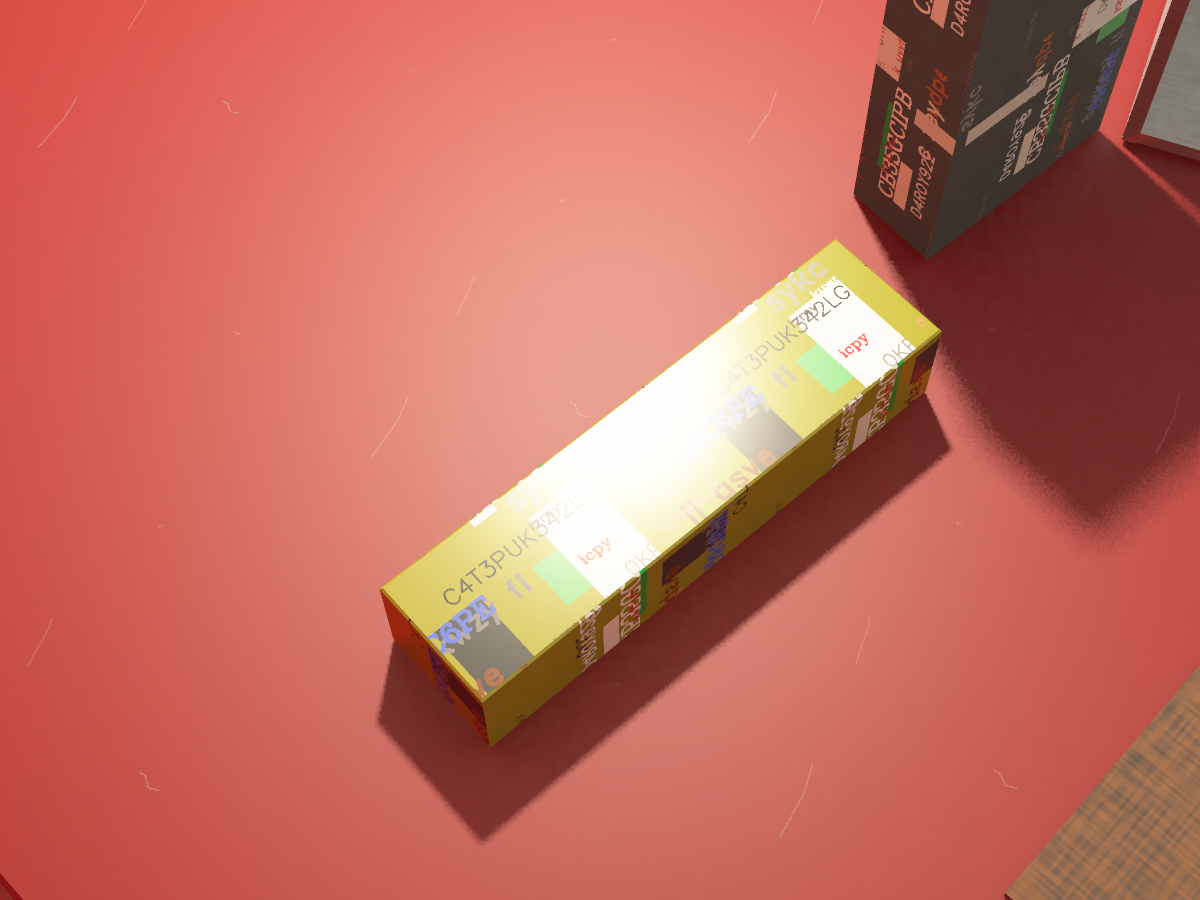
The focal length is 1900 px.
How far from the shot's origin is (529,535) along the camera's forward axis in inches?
22.40

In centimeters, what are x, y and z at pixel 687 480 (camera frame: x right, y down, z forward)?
(2.7, 0.9, 57.7)

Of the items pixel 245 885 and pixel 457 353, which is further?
pixel 457 353

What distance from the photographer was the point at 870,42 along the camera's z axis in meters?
0.709

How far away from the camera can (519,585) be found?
1.841ft

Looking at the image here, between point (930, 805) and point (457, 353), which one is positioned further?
point (457, 353)

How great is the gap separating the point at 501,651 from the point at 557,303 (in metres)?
0.151

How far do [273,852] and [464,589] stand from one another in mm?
97

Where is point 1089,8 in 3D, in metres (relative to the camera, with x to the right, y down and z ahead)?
(0.155, -0.140, 0.601)

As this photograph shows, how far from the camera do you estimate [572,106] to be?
69.6 cm

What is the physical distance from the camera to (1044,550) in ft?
1.992

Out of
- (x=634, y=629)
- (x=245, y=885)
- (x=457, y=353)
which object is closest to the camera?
(x=245, y=885)

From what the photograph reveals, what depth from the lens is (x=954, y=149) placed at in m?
0.607

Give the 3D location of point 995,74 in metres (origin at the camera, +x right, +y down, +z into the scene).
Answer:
(0.122, -0.116, 0.587)

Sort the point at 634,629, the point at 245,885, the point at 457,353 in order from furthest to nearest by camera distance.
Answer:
the point at 457,353
the point at 634,629
the point at 245,885

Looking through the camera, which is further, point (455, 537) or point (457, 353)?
point (457, 353)

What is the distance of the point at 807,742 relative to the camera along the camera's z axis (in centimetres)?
57.7

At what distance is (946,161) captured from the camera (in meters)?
0.614

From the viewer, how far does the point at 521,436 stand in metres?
0.630

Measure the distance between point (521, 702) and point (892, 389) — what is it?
0.156m

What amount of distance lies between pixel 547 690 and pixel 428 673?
0.037 m

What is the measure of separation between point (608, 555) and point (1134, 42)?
0.304 m

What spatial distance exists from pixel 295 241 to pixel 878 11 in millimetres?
236
